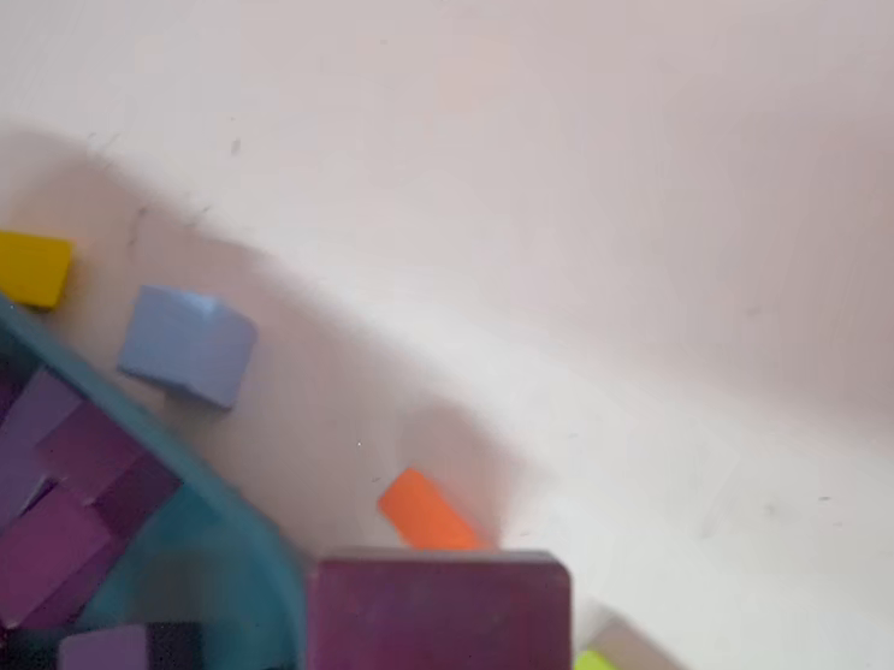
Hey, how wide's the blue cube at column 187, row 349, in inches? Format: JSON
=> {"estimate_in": 1.6}
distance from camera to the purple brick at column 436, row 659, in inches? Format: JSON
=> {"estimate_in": 3.5}
